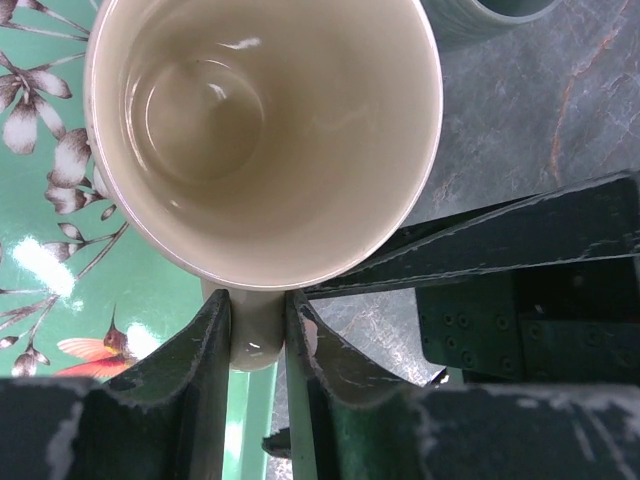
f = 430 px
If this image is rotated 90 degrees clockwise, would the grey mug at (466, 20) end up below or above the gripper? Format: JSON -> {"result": "below"}
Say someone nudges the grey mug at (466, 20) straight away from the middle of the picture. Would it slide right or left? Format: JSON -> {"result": "right"}
